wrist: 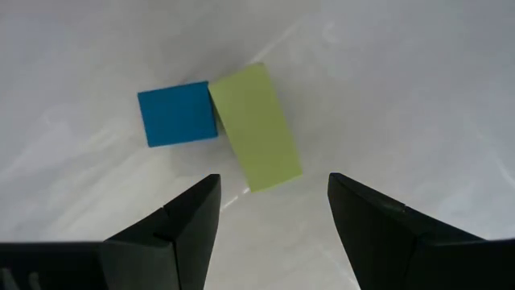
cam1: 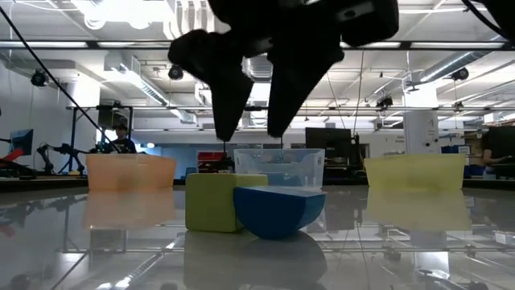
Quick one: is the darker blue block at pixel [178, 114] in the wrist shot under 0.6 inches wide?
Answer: no
